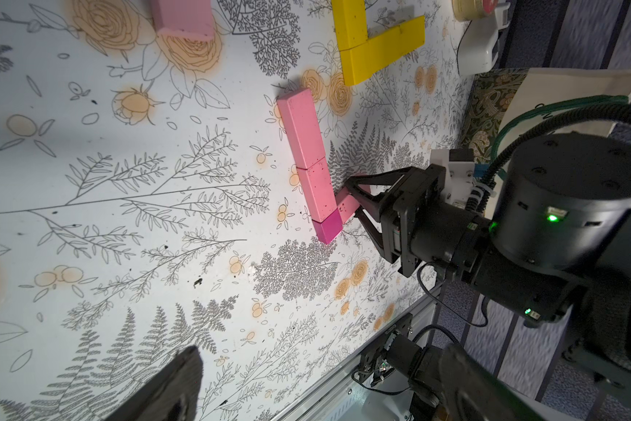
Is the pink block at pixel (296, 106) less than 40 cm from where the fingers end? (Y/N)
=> Y
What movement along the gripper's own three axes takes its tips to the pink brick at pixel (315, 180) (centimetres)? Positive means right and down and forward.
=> -0.2, -0.8, 16.9
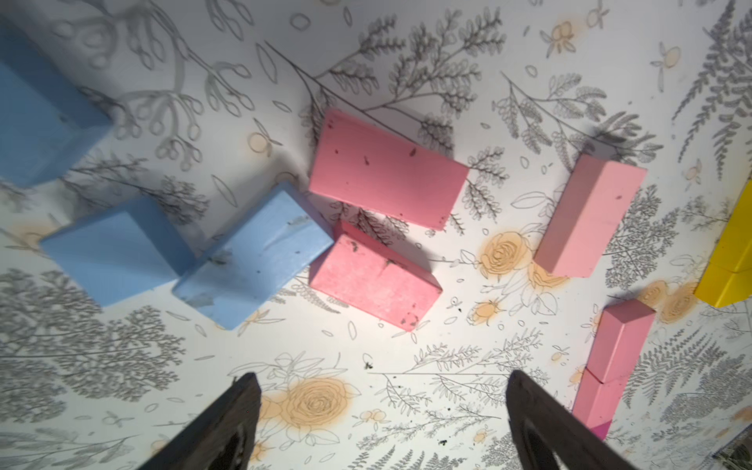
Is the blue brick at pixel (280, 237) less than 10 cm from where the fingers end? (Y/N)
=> Y
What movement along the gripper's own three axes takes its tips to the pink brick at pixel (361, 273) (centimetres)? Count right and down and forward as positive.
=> -0.8, -1.9, 3.7
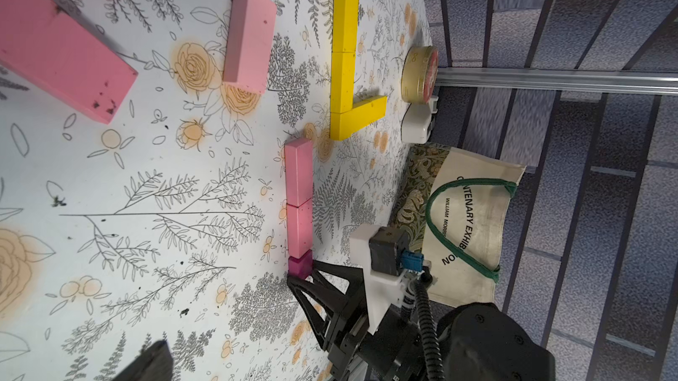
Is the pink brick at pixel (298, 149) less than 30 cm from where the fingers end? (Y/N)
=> Y
